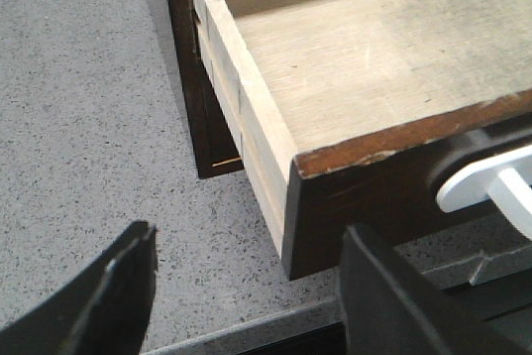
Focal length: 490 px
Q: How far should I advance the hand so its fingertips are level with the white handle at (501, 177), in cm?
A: 5.6cm.
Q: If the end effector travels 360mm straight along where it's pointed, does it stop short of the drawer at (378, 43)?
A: No.
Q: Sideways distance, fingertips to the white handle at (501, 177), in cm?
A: 8.9cm to the right.
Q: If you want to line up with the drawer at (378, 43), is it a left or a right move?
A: Right.
